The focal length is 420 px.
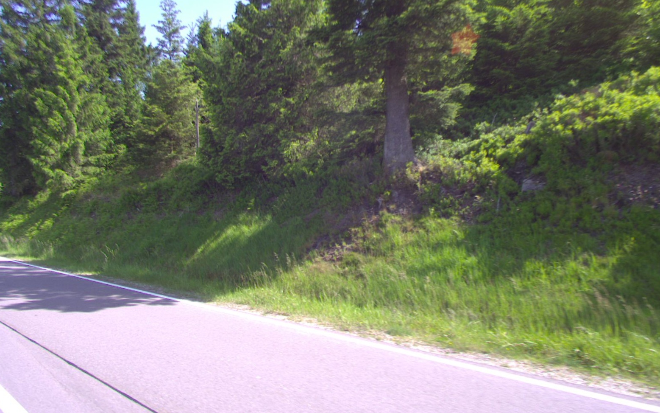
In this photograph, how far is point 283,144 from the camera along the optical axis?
1474cm

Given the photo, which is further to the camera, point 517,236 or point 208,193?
point 208,193

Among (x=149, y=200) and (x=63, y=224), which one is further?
(x=63, y=224)

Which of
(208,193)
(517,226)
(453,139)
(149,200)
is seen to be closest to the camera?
(517,226)

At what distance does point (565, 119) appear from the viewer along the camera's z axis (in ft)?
29.4

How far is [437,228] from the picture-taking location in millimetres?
9272

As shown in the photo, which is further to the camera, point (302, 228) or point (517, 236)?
point (302, 228)

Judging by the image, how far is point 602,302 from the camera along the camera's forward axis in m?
6.42

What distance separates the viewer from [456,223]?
9269 mm

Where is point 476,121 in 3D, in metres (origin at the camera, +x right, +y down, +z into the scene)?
(4.32, -2.44, 12.80)

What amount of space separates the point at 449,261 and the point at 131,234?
44.3 ft

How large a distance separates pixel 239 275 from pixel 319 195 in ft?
10.4

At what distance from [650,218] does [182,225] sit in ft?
43.7

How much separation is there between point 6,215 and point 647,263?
42.7 m

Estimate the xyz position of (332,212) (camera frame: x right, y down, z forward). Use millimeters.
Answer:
(66, 154, 11254)

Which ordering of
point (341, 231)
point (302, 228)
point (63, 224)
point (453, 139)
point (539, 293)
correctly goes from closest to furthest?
point (539, 293) → point (341, 231) → point (302, 228) → point (453, 139) → point (63, 224)

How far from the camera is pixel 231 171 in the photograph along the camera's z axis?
1473cm

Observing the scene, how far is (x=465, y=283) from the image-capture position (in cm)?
776

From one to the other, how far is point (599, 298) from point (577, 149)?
338 centimetres

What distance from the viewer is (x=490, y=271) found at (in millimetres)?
7762

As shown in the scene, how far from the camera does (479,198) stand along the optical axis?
31.4 feet

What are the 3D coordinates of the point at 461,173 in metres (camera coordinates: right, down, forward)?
(3.05, -0.74, 9.99)

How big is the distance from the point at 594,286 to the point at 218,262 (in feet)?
29.0
